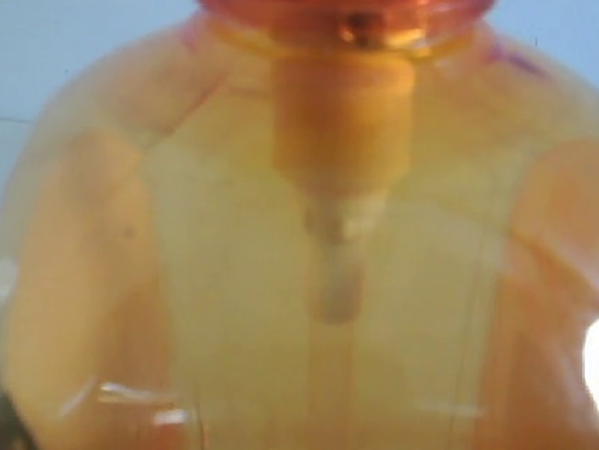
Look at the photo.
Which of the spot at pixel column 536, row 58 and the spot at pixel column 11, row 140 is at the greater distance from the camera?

The spot at pixel column 11, row 140 is further away.

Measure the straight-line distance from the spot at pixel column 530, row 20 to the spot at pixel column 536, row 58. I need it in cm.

Around 2.6 cm.

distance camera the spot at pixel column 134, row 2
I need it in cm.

49.2 cm from the camera.

